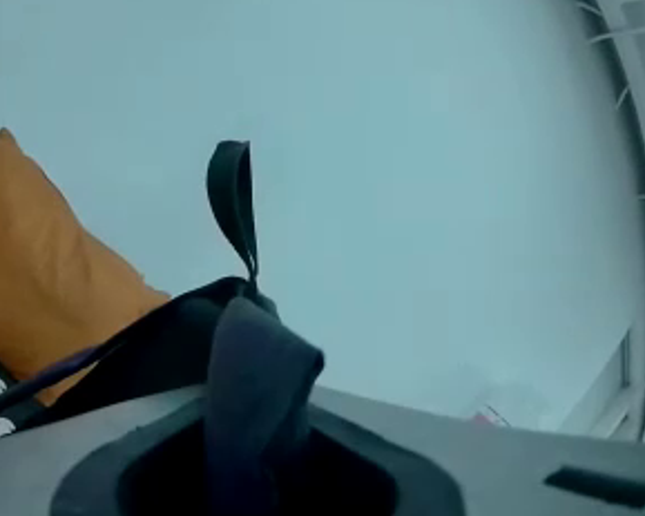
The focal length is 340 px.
Question: Estimate depth: point column 351, row 132. No need to be exact.
Answer: 95 centimeters, roughly.

Question: Which is at a greater distance from the camera, point column 150, row 137 or point column 494, row 237?
Answer: Looks like point column 494, row 237.

Question: Which object, point column 168, row 287 or point column 83, row 287, has more distance to the camera?
Answer: I think point column 168, row 287.

Question: Tell me the distance from the viewpoint to point column 5, row 32. No need to be exact.
Answer: 49 centimeters, roughly.

Question: How far back from the lens is point column 344, row 56? No need to be exact.
Answer: I'd estimate 88 centimeters.

Question: What's the straight distance from point column 168, row 287 over to point column 351, row 132? No need to be exact.
Answer: Roughly 68 centimeters.

Question: What's the as-the-crow-flies distance from point column 494, row 237 to point column 150, row 137? No need to be exact.
Answer: Looks like 125 centimeters.

